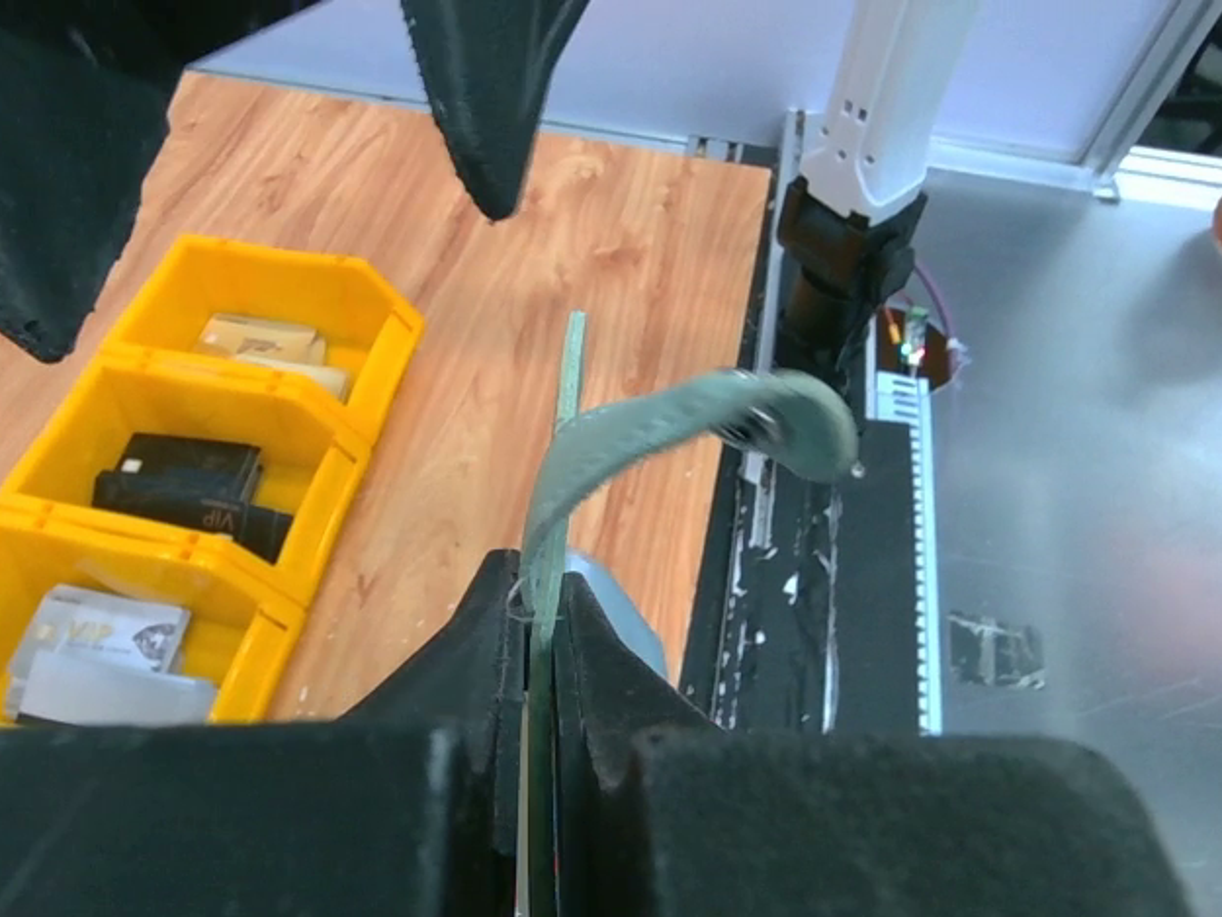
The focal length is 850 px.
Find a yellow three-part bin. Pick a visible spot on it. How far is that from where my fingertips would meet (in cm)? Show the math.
Where the fingertips would meet: pixel (544, 583), depth: about 14.9 cm
Yellow three-part bin: pixel (157, 390), depth: about 53.9 cm
Ahead = object depth - fingertip depth = 53.9 - 14.9 = 39.0 cm
Right of the fingertips: about -25.0 cm
Down from the fingertips: about -7.5 cm
Straight-line distance = sqrt(ahead^2 + right^2 + down^2) = sqrt(39.0^2 + (-25.0)^2 + (-7.5)^2) = 46.9 cm
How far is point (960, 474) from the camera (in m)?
0.591
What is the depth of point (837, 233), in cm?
53.6
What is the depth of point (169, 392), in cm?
53.6
